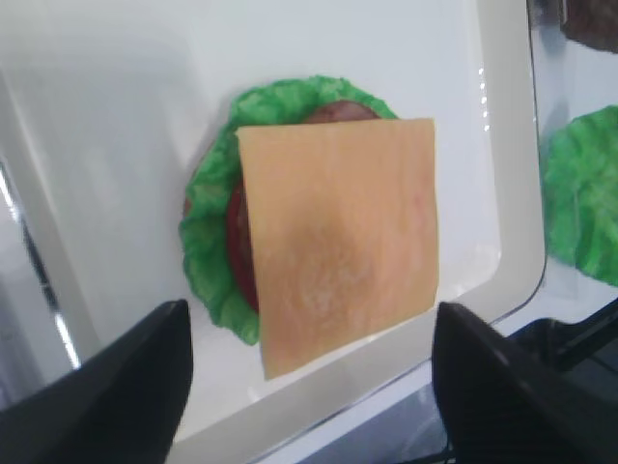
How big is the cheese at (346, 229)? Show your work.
True span ≈ 8.2 cm
Edge pixels: (334, 123), (359, 339)
Span in the image = √((359 - 334)² + (339 - 123)²) = 217 px
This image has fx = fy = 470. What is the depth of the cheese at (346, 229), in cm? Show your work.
Depth = focal length × true span / span in the image = 470 × 8.2 / 217 = 17.8 cm
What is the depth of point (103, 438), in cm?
7.4
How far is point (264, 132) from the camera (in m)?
0.147
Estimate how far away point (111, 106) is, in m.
0.173
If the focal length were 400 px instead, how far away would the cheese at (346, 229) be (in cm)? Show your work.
Depth = focal length × true span / span in the image = 400 × 8.2 / 217 = 15.1 cm
